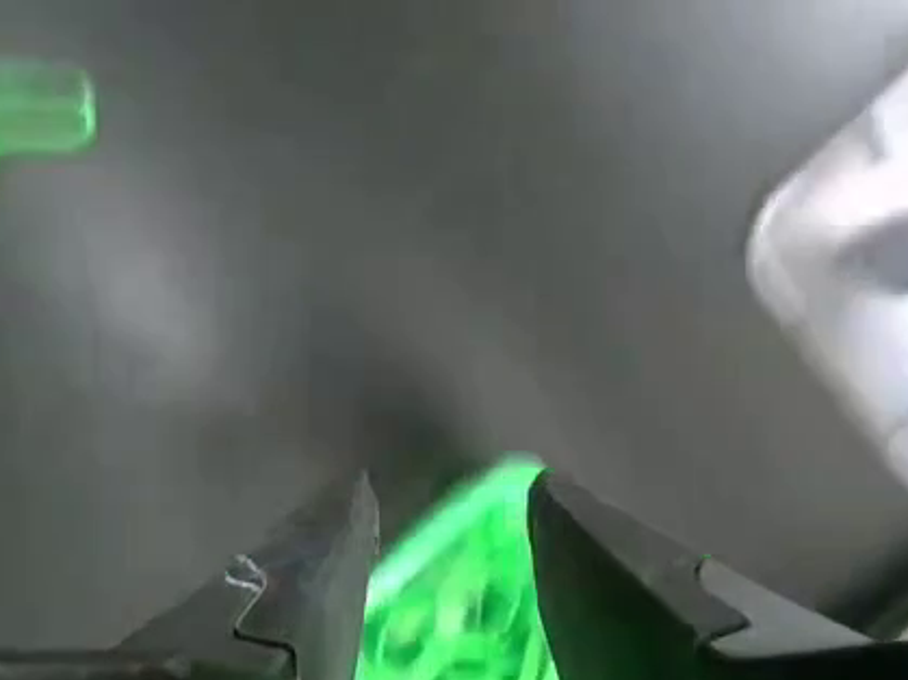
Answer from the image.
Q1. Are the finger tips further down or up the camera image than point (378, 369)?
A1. Down

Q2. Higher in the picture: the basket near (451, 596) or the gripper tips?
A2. The gripper tips

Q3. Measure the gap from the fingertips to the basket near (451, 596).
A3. About 5.4 in

